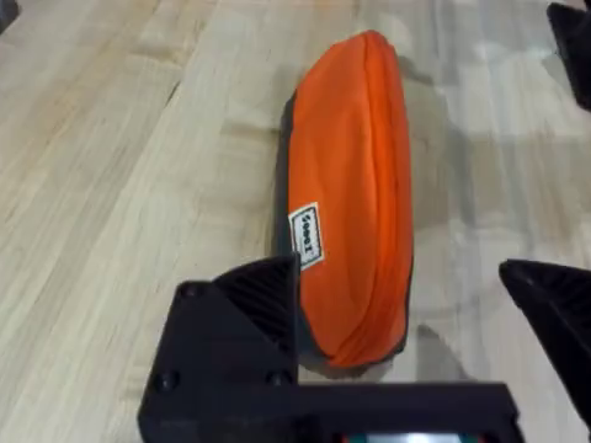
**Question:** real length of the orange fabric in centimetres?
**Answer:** About 18.5 centimetres, I think.

